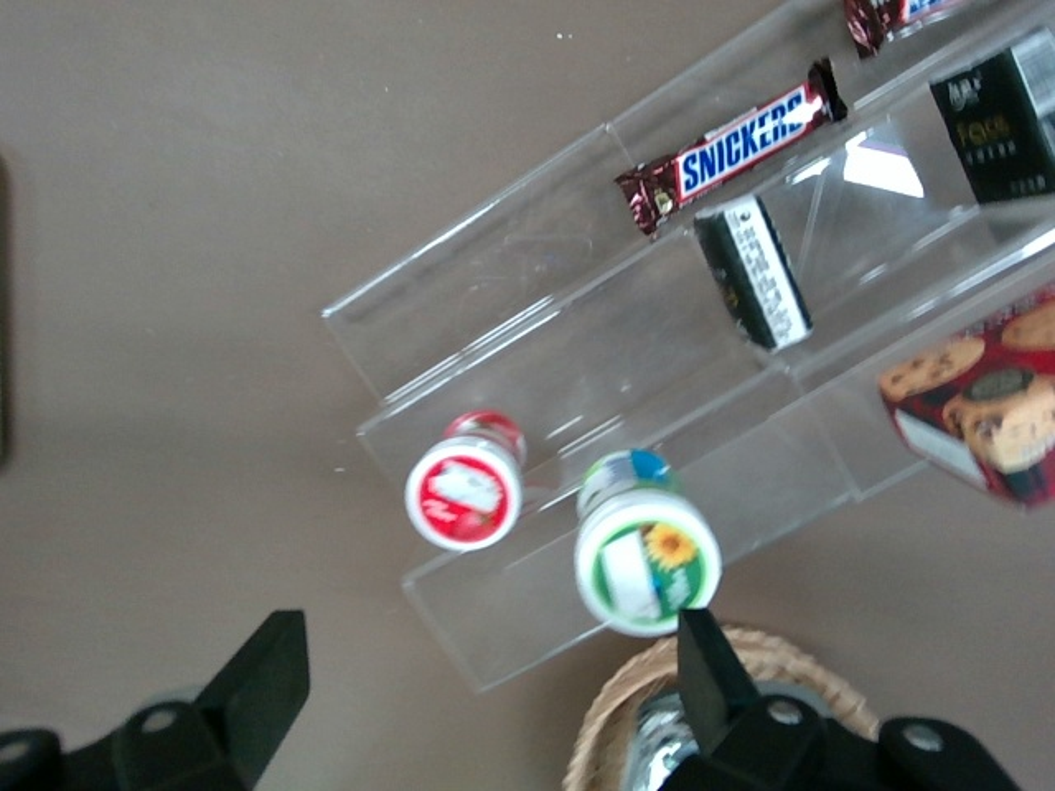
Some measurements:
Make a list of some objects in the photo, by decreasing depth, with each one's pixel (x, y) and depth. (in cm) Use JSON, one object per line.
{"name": "woven wicker basket", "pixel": [597, 763], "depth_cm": 47.8}
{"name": "clear acrylic tiered shelf", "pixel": [544, 307], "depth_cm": 45.7}
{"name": "Snickers candy bar", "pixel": [653, 190], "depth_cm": 40.2}
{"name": "Snickers candy bar", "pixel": [739, 241], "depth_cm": 30.5}
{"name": "Snickers candy bar", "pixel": [998, 112], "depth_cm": 29.8}
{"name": "red cookie box", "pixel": [978, 404], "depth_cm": 24.0}

